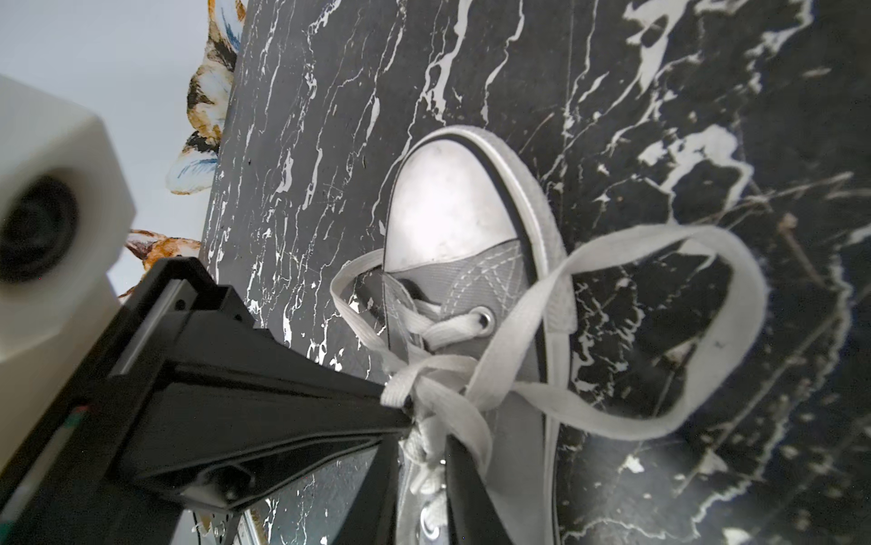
camera depth of the shoe at [476, 265]	11 cm
the shoe at [476, 265] alignment move from the tool axis	1 cm right and 4 cm up
